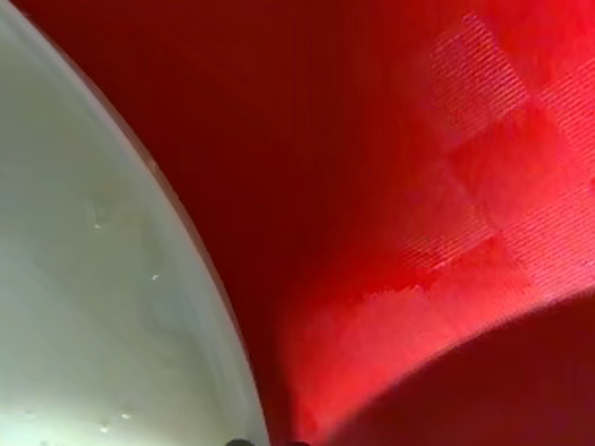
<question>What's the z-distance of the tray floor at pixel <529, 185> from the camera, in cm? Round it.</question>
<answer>approx. 8 centimetres</answer>
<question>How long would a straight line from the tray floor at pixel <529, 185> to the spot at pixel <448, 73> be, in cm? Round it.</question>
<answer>approx. 2 centimetres</answer>
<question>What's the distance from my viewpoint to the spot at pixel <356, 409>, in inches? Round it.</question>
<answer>approx. 4 inches</answer>
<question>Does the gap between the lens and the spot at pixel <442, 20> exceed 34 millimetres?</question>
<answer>yes</answer>
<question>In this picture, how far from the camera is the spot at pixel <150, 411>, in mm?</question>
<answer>approx. 100 millimetres</answer>
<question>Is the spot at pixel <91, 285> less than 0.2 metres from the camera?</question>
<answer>yes</answer>
